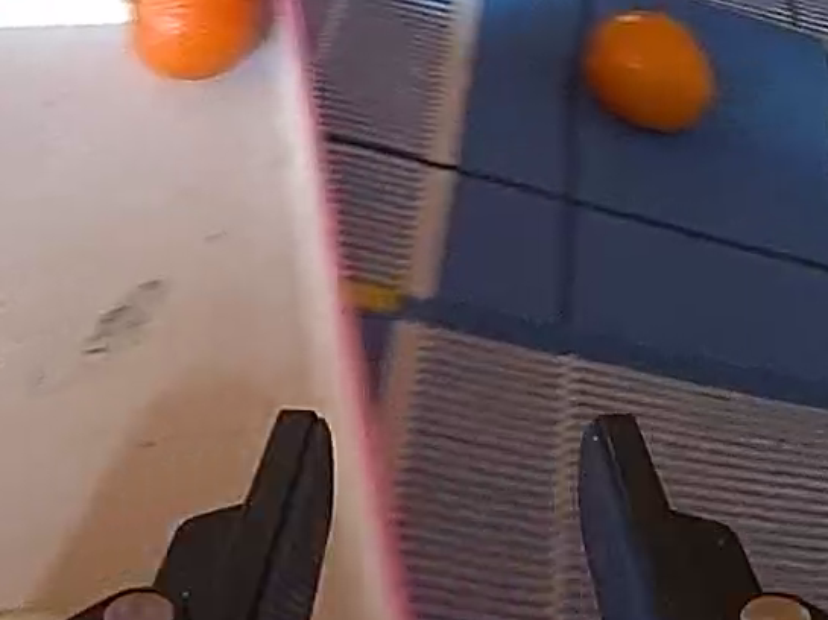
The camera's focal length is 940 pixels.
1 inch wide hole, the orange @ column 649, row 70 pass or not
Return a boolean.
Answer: false
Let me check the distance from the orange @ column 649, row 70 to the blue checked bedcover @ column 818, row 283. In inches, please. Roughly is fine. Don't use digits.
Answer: three inches
